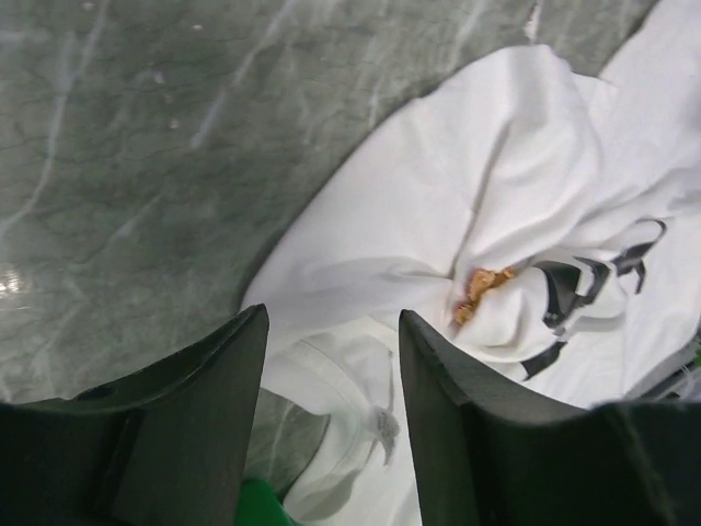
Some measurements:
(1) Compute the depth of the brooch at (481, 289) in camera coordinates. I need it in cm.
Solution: It's 24.9 centimeters away.
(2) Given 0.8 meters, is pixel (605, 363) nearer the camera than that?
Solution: yes
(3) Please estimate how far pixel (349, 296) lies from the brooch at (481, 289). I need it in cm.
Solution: Straight line: 8.1 centimeters.
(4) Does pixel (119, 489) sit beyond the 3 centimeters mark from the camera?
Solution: yes
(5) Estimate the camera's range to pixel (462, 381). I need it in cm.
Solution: About 8.4 centimeters.
